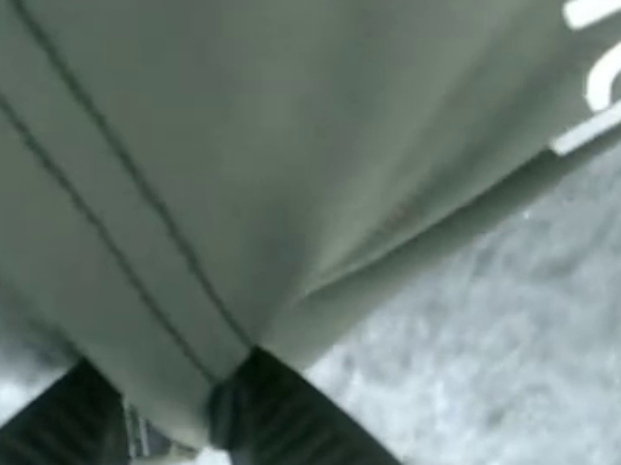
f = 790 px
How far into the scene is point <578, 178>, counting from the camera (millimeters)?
117
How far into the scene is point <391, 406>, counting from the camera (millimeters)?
133
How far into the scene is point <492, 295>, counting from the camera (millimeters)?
126
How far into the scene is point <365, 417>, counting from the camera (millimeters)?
133
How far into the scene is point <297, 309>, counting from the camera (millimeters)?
116
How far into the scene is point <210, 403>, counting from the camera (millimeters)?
115
